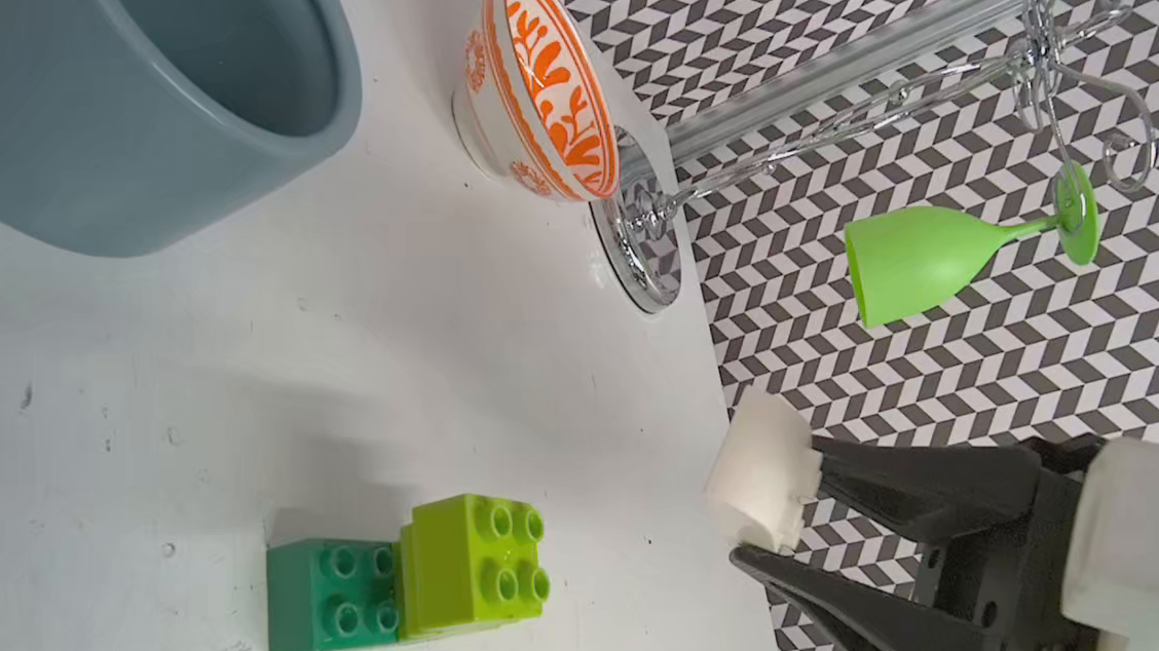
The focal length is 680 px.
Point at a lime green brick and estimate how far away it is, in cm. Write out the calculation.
Location: (475, 581)
Opposite edges: (400, 572), (537, 554)
Apparent size = √((537 − 400)² + (572 − 554)²) = 138 px
Physical size ≈ 4.4 cm
Distance from the camera = focal length × physical size / apparent size = 680 × 4.4 / 138 = 21.7 cm
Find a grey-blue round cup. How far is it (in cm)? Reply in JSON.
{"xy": [105, 42], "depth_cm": 13.4}
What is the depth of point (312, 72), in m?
0.19
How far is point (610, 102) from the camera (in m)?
0.67
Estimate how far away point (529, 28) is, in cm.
39.9
